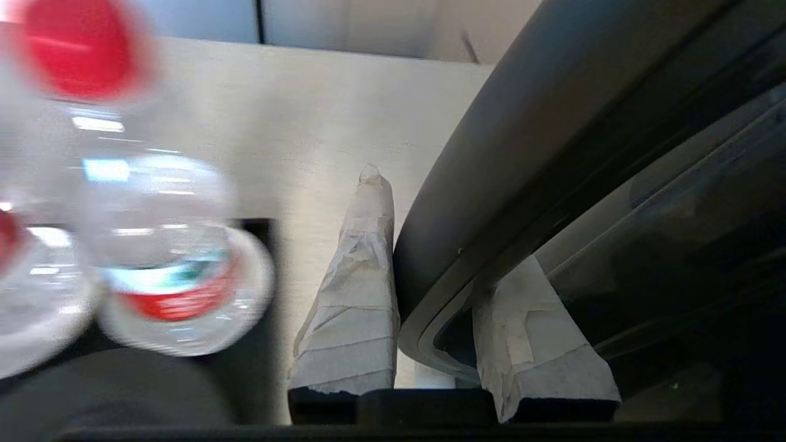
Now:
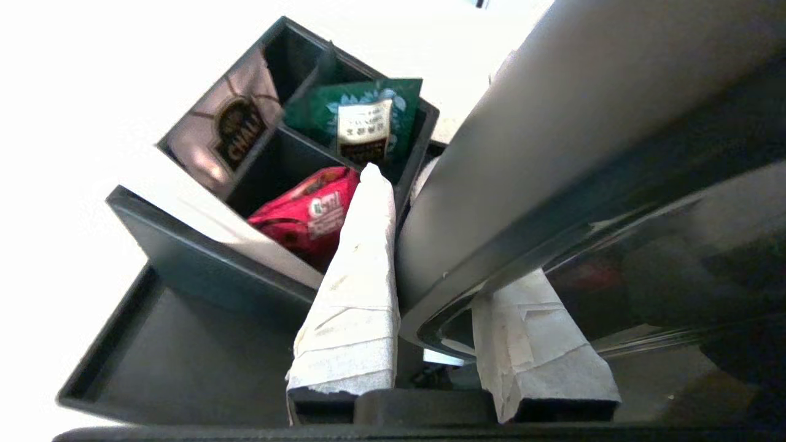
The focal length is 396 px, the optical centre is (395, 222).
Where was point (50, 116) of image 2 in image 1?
out of view
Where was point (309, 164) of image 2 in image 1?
out of view
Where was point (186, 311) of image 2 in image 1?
out of view
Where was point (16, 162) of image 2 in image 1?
out of view
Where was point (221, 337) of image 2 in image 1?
out of view
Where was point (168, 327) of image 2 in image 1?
out of view
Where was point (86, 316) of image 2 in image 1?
out of view
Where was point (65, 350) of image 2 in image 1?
out of view
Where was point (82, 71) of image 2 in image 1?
out of view
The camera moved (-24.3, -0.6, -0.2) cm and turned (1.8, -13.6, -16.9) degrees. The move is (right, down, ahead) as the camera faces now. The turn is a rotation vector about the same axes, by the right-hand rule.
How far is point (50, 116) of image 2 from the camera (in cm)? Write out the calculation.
Match in image 1: out of view, so can't triangulate
Estimated depth ≈ 26.8 cm
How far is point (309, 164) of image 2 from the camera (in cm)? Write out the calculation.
Match in image 1: out of view, so can't triangulate
Estimated depth ≈ 23.5 cm
